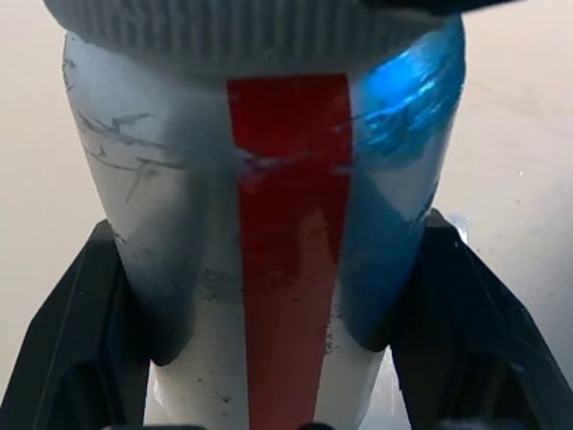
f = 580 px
**What distance is there between the spot at pixel column 324, row 192 and the bottle at column 265, row 208 in millimetres? Roughly is fine. Just the number.**
7

**What distance is there between the spot at pixel column 248, row 318 and the spot at pixel column 128, row 231 in millimetres? Roughly is fine. Just the number.**
21

**What distance is there between the spot at pixel column 495, row 298 and the spot at pixel column 75, row 317 in millimetres? Roughly is fine. Just the number.**
61

**What distance is there between the spot at pixel column 424, row 333 and the spot at pixel column 117, row 317 in millimetres? Roughly is fine. Just the number.**
47

**How far away from the viewer does the spot at pixel column 75, row 317 sit in millimetres? Roughly is fine. Just the number.**
82

**Range to the bottle at column 265, row 208 in millimetres? Roughly is fine. Just the number.**
68

**Judge whether the spot at pixel column 117, row 317 lies more than 44 millimeters away from the camera.**
Yes

**Of the spot at pixel column 324, row 192 and the spot at pixel column 495, row 298, which has the smaller depth?**
spot at pixel column 324, row 192

